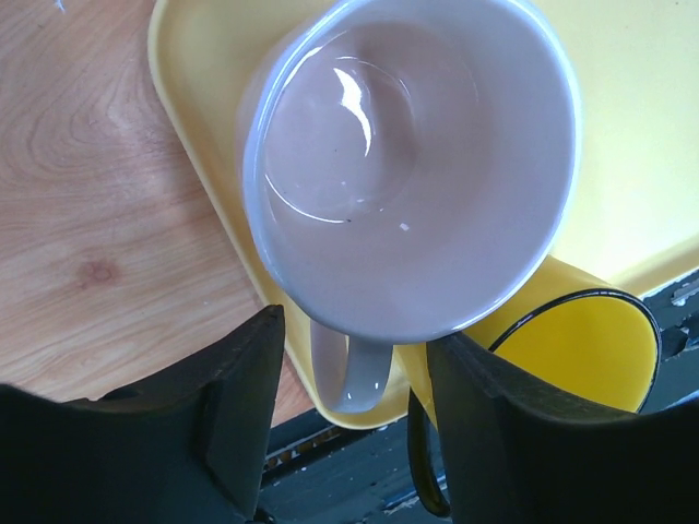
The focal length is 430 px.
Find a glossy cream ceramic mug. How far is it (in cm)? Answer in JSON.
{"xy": [409, 130], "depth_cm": 16.3}
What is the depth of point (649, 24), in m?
0.199
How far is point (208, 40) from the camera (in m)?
0.150
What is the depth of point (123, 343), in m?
0.187
